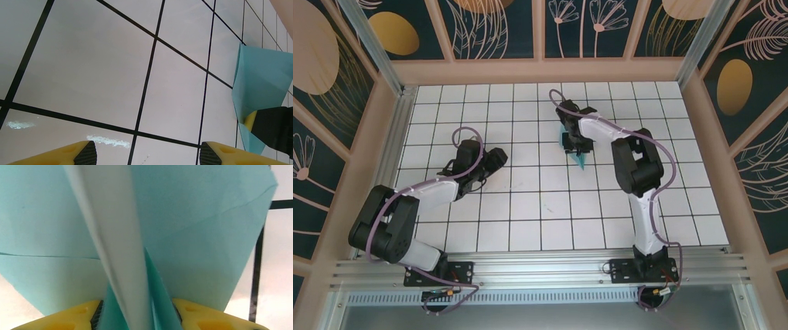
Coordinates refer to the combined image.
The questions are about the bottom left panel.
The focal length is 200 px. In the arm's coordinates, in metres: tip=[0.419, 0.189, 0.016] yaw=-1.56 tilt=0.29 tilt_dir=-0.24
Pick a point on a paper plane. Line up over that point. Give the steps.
Paper plane: at (197, 187)
Going straight down, the gripper lands at: (135, 310)
Offset right in the image ≈ 0.027 m
Offset up in the image ≈ 0.055 m
Image right, in the arm's axes = (cos(yaw), sin(yaw)) = (cos(-1.56), sin(-1.56)) = (0.011, -1.000)
Image up, in the arm's axes = (-sin(yaw), cos(yaw)) = (1.000, 0.011)
Move = offset right * image right + offset up * image up = 0.027 * (0.011, -1.000) + 0.055 * (1.000, 0.011) = (0.055, -0.026) m
Target = tip + move = (0.419, 0.189) + (0.055, -0.026) = (0.474, 0.163) m
Distance to move = sqrt(0.055^2 + (-0.026)^2) = 0.061 m
Lined up already (within 0.02 m)? 0.061 >= 0.02, so no
